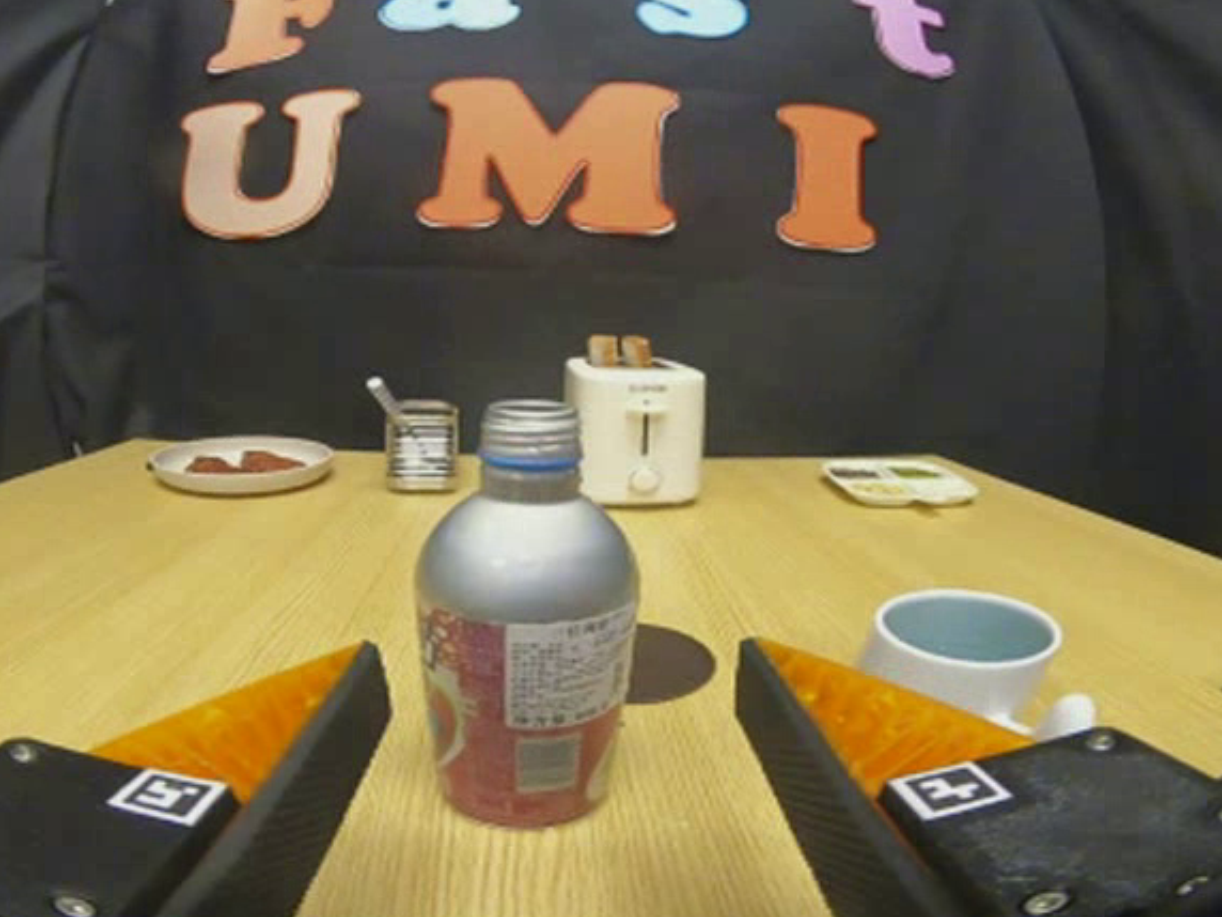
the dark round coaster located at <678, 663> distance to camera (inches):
13
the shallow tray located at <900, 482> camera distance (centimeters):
69
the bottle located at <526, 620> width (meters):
0.06
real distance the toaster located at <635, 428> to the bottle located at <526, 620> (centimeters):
46
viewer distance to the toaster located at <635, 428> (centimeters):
63
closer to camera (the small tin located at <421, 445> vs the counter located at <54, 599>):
counter
